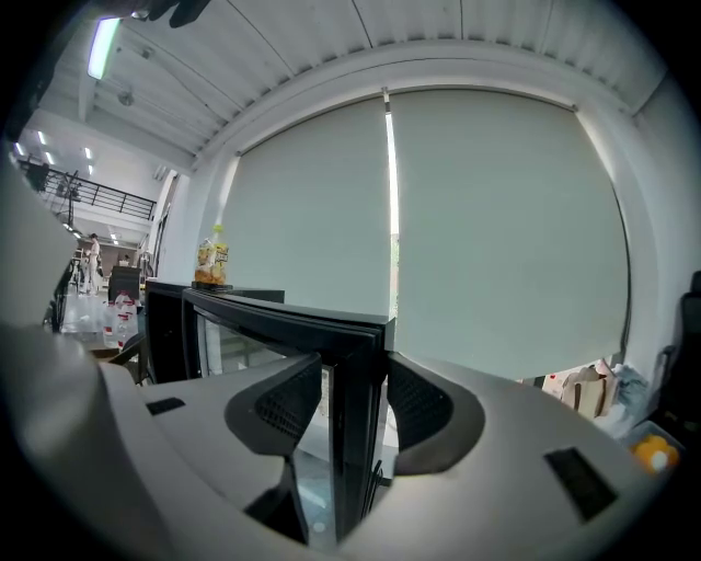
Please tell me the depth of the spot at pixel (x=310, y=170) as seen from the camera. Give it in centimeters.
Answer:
Depth: 107.6 cm.
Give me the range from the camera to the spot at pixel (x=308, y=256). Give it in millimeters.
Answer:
It's roughly 1013 mm from the lens.
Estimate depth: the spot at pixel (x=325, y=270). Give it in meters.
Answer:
I'd estimate 0.961 m.
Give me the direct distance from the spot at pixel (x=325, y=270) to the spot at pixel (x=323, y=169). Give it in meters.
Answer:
Close to 0.713 m.
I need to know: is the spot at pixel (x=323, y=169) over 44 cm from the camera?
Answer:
yes
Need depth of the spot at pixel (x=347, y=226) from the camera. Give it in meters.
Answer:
0.934 m.
